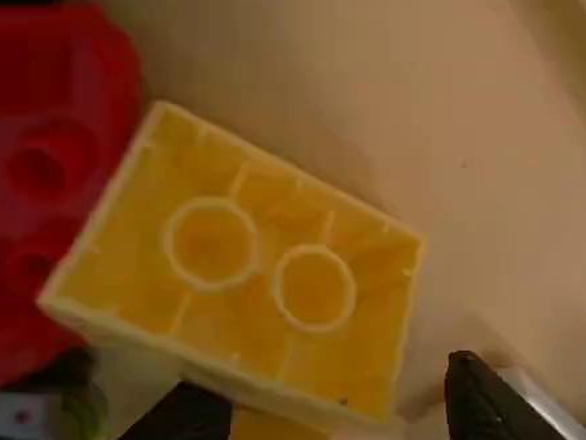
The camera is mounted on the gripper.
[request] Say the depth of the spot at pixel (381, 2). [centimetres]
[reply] 7.8 cm.
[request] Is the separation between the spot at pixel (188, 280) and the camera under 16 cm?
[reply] Yes.
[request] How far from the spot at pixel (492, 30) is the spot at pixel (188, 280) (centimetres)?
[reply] 6.0 cm.
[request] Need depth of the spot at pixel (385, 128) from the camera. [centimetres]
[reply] 8.9 cm.
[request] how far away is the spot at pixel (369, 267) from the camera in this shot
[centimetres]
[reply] 8.4 cm.
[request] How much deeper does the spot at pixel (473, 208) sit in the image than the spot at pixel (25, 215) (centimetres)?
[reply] 2.7 cm.
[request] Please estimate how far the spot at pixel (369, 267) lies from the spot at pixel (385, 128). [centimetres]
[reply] 2.4 cm.
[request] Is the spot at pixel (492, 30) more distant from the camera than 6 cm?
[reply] Yes.
